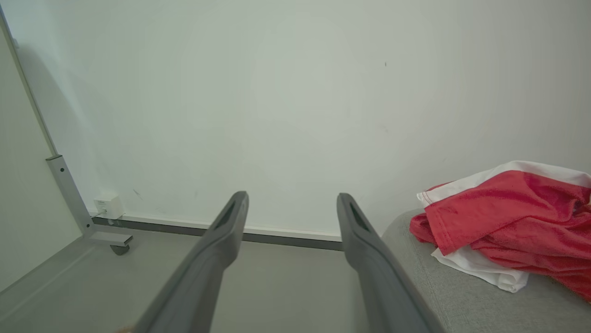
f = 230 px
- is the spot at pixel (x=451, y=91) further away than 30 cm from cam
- yes
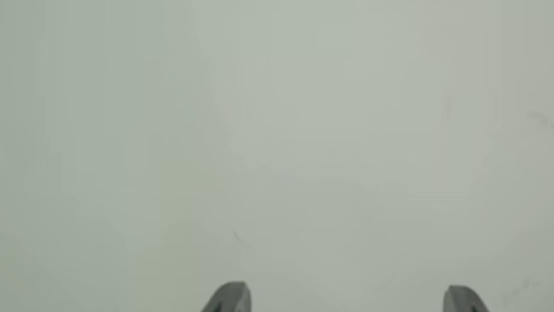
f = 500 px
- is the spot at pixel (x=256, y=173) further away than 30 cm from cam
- yes
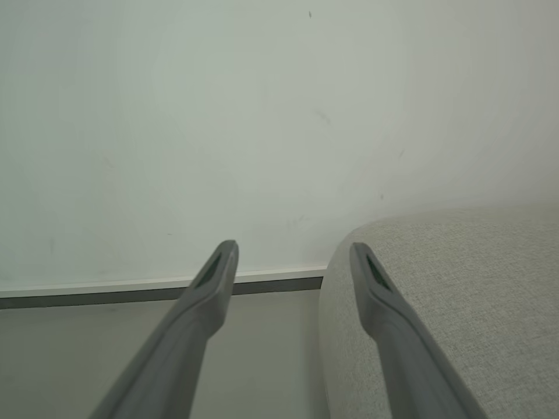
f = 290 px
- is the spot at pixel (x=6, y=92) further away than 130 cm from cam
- no
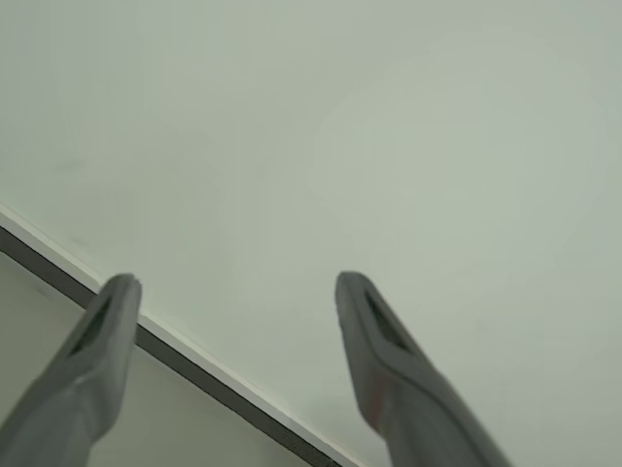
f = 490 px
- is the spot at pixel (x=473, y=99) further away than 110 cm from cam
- no
